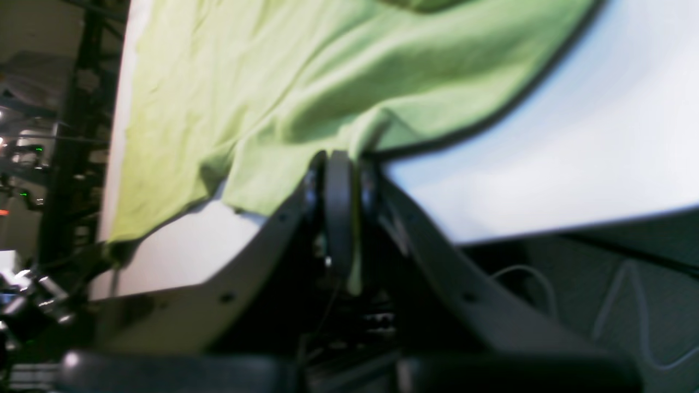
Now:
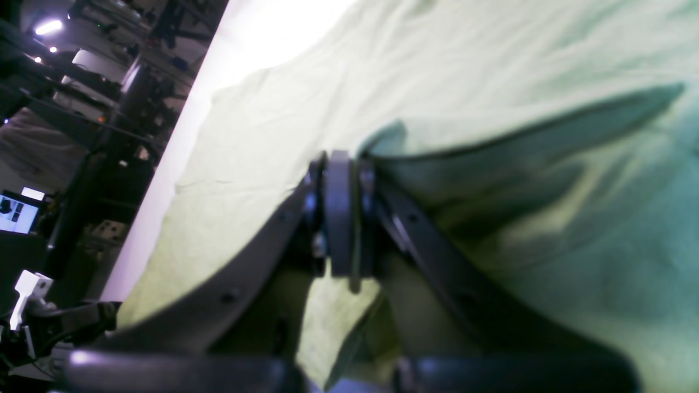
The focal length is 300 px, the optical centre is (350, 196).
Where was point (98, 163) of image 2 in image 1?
[55, 176]
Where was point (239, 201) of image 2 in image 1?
[172, 81]
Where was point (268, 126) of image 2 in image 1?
[179, 15]
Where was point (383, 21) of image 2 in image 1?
out of view
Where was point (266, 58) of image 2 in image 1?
out of view
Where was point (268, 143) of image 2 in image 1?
[182, 24]
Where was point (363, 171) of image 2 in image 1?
on the gripper
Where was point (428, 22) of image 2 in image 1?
out of view
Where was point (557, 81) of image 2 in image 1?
out of view
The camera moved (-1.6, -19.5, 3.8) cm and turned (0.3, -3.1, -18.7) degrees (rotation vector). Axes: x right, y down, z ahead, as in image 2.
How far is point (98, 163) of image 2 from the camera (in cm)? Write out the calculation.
Same point in image 1: (55, 176)
Lens distortion: small
Without the rotation = (55, 176) rotated by (-0.3, 3.1, 18.7) degrees = (106, 92)
Shift in y = 92 − 163 = -71 px
Pixels from centre = 92 − 196 = -104 px
Depth = (focal length × move down − pixels from centre × move ahead) / shift = (300 × (-19.5) − (-104) × 3.8) / (-71) = (-5850 − (-395.2)) / (-71) = -5454.8 / (-71) = 76.8 cm
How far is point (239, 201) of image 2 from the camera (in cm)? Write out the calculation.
Same point in image 1: (172, 81)
Lens distortion: small
Without the rotation = (172, 81) rotated by (-0.3, 3.1, 18.7) degrees = (237, 39)
Shift in y = 39 − 201 = -162 px
Pixels from centre = 39 − 196 = -157 px
Depth = (focal length × move down − pixels from centre × move ahead) / shift = (300 × (-19.5) − (-157) × 3.8) / (-162) = (-5850 − (-596.6)) / (-162) = -5253.4 / (-162) = 32.4 cm
